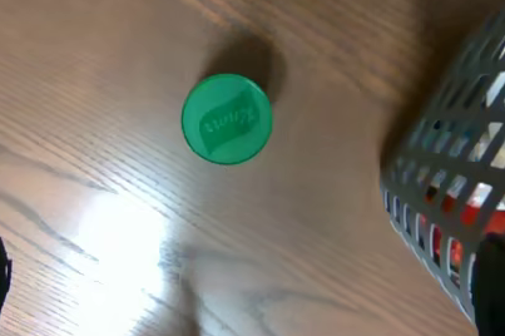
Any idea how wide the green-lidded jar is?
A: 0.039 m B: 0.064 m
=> B
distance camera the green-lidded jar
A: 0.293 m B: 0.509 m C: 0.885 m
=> A
